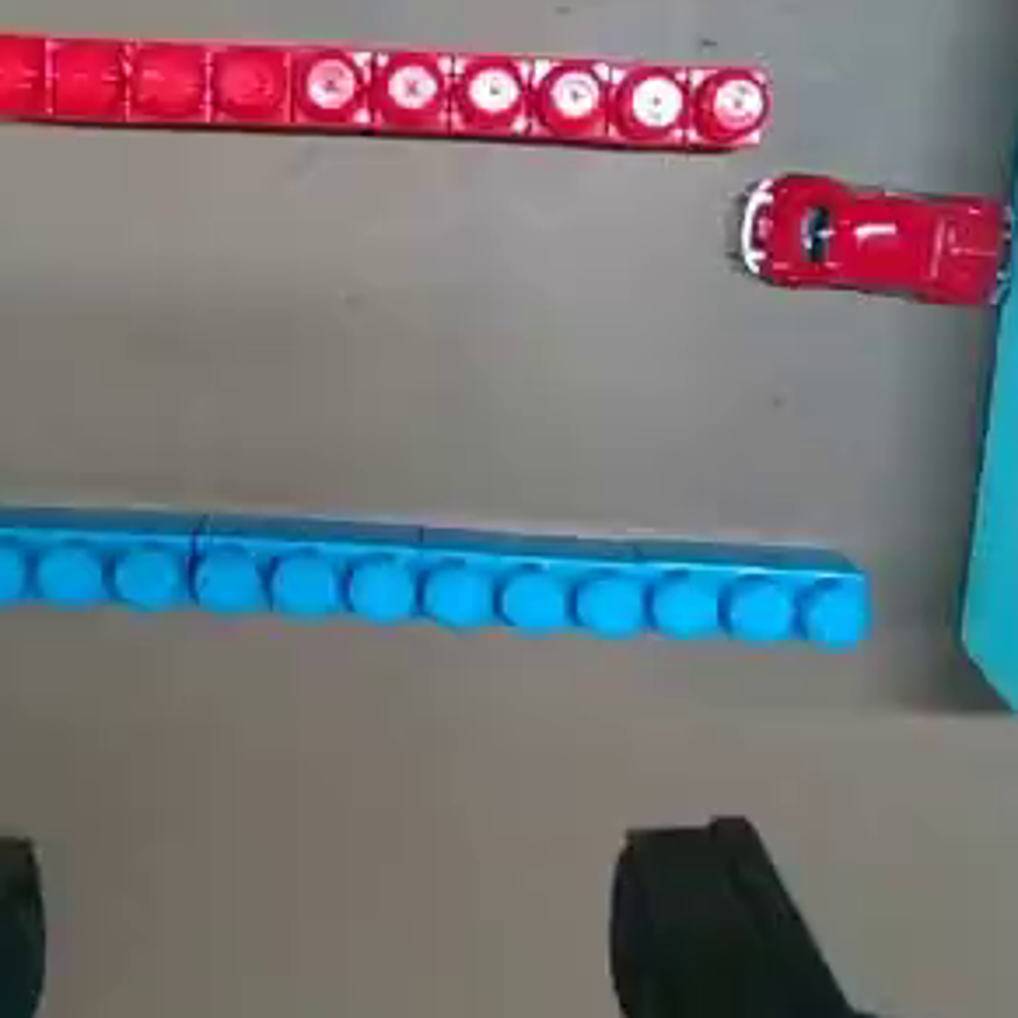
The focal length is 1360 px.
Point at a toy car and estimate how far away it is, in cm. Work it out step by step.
Position in the image: (879, 239)
Endpoints: (739, 225), (1003, 253)
Apparent span = √((1003 − 739)² + (253 − 225)²) = 265 px
Real span ≈ 10.9 cm
Distance from the camera = focal length × real span / apparent span = 1360 × 10.9 / 265 = 55.9 cm
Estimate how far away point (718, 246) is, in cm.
58.2
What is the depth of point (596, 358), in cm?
58.9
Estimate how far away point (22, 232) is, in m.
0.576
